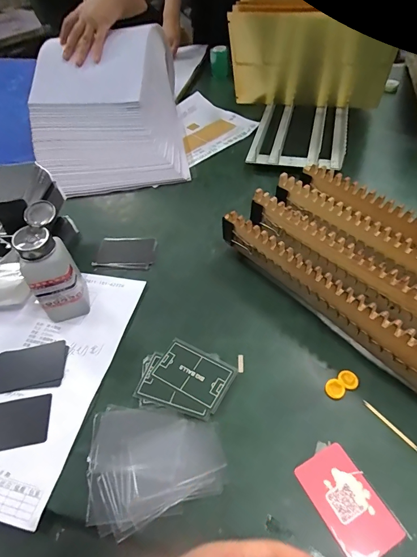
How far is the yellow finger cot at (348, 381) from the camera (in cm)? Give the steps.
Edge pixels: (340, 370), (356, 389)
Physical span ≈ 2.7 cm
Span in the image = sqrt((356 - 340)^2 + (389 - 370)^2) = 25 px
Focal length ≈ 350 px
Depth = focal length * physical span / span in the image = 350 * 2.7 / 25 = 37.8 cm
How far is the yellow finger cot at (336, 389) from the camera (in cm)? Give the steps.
Edge pixels: (335, 378), (335, 400)
Physical span ≈ 2.4 cm
Span in the image = 400 - 378 = 22 px
Depth = focal length * physical span / span in the image = 350 * 2.4 / 22 = 38.2 cm
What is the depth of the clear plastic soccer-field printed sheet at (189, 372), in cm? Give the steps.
Edge pixels: (164, 354), (225, 392)
Physical span ≈ 8.4 cm
Span in the image = sqrt((225 - 164)^2 + (392 - 354)^2) = 72 px
Depth = focal length * physical span / span in the image = 350 * 8.4 / 72 = 40.8 cm
